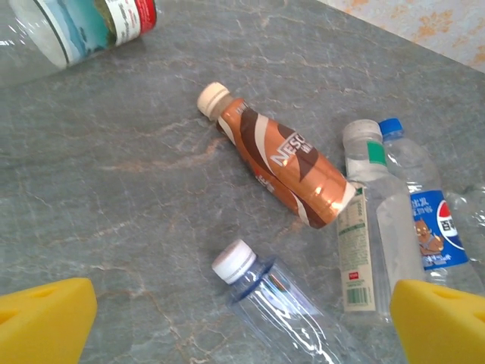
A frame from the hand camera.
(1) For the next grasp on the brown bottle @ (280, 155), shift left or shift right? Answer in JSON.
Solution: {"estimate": "right"}
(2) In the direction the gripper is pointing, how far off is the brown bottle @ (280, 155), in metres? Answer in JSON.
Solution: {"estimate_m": 0.167}
